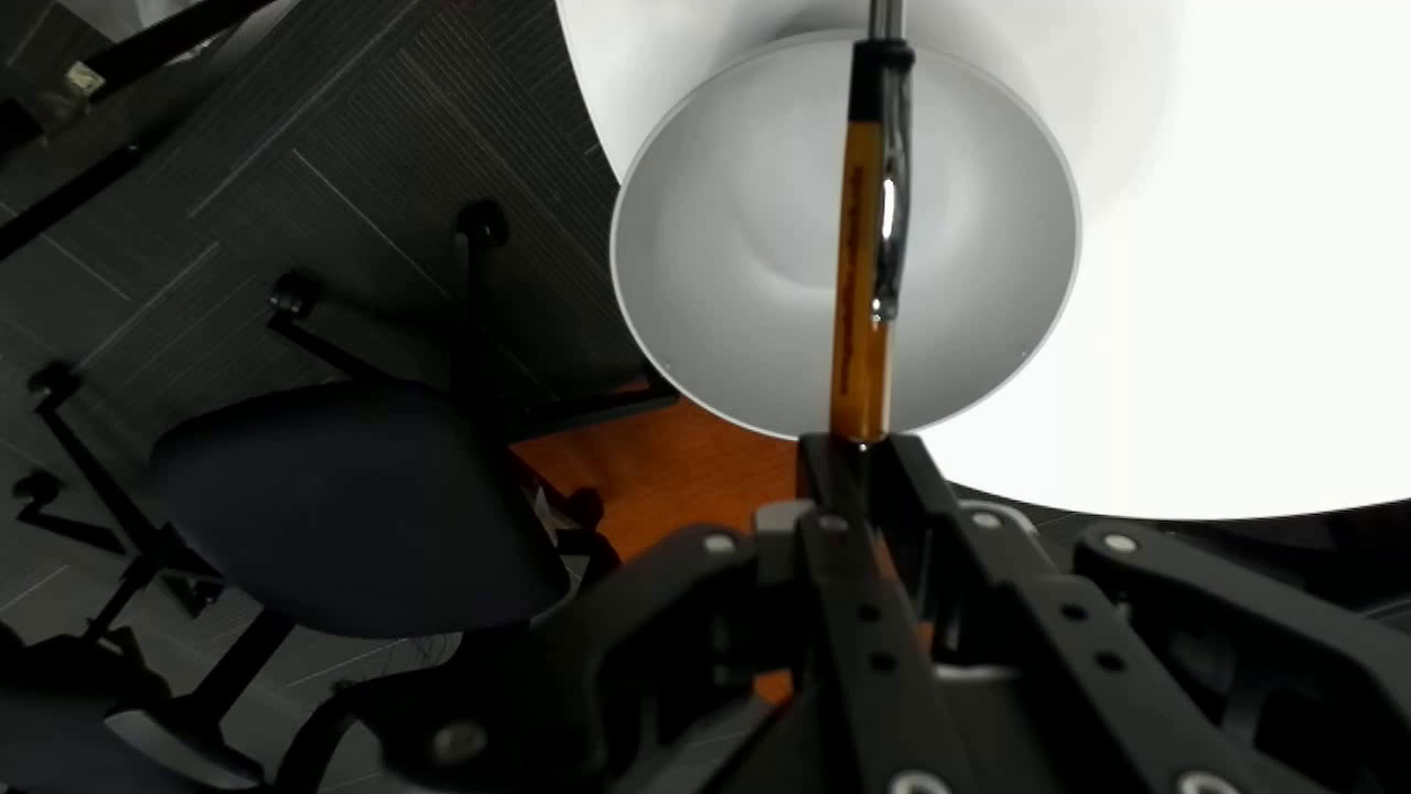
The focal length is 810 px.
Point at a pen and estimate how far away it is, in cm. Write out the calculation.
Position in the image: (862, 264)
Edges: (841, 219), (907, 223)
Size in pixels = √((907 - 841)² + (223 - 219)²) = 66 px
Actual size ≈ 1.2 cm
Distance = focal length × actual size / size in pixels = 810 × 1.2 / 66 = 14.7 cm
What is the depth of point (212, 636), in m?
2.09
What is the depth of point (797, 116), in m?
0.33
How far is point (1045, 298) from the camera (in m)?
0.31
